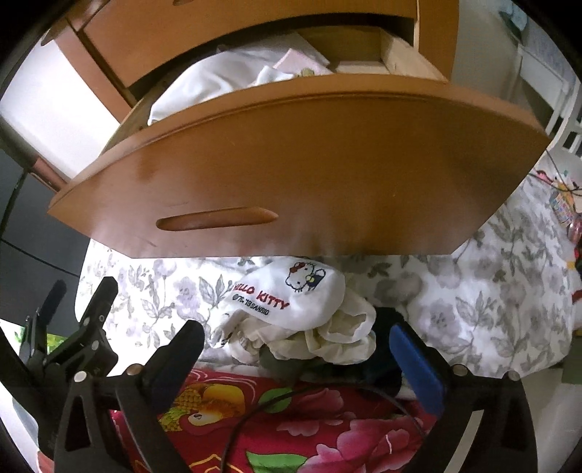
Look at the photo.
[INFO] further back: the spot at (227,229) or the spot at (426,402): the spot at (227,229)
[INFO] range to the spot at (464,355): 8.8 in
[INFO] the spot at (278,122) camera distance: 2.7 in
